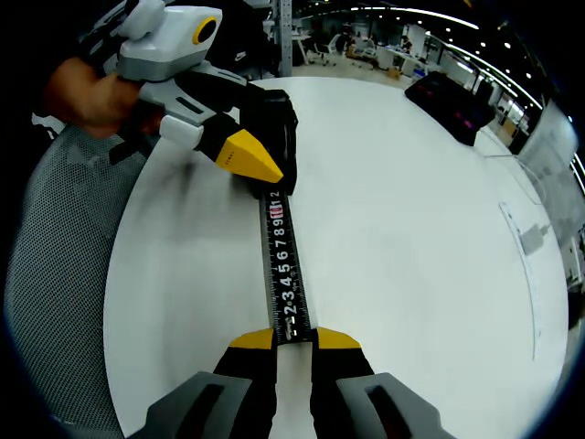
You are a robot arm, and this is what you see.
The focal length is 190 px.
For this image, determine the depth of the tape case at (273, 127). Use a full sentence.

The tape case at (273, 127) lies at roughly 5.9 in from the camera.

Between the blade at (281, 266) and the spot at (437, 162), which is nearer the lens? Use a full sentence.

Of the spot at (437, 162) and the blade at (281, 266), the one in front from the camera's view is the blade at (281, 266).

Guess how far the spot at (298, 237) is from the lens. Use a full sentence.

In camera coordinates, the spot at (298, 237) has a depth of 6.4 in.

which is deeper the spot at (298, 292) or the spot at (394, 287)
Use a full sentence.

Looking at the spot at (298, 292) and the spot at (394, 287), the one further back is the spot at (394, 287).

